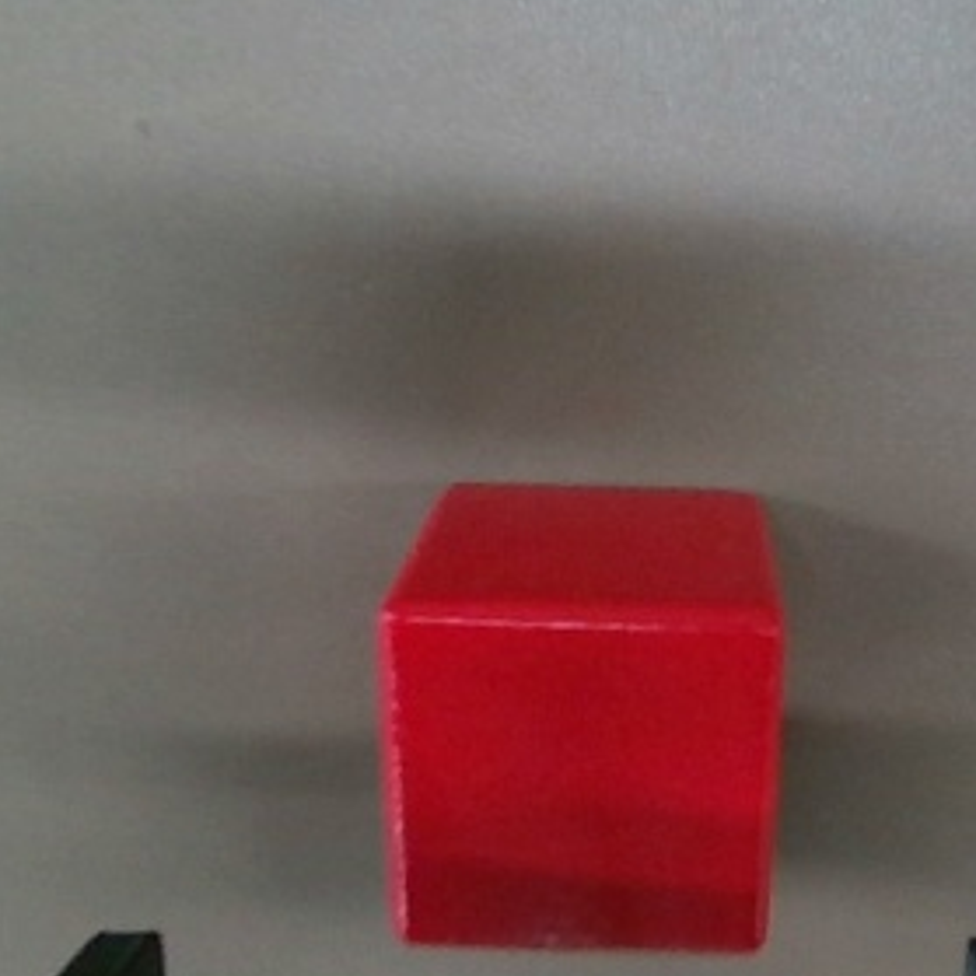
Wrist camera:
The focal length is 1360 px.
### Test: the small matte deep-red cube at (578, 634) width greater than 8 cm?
No

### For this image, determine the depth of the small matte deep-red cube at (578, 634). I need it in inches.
About 6.4 in

